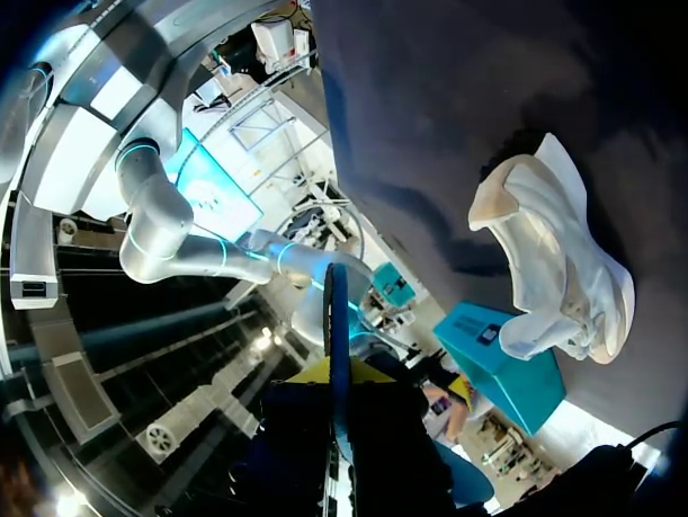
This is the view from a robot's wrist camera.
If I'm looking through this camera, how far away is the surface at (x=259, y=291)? 755.4 centimeters
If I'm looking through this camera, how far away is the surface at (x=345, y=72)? 32.1 centimeters
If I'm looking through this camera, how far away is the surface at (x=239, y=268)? 58.6 centimeters
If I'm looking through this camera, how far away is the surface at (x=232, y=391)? 463.8 centimeters
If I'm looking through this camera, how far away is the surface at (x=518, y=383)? 32.5 centimeters
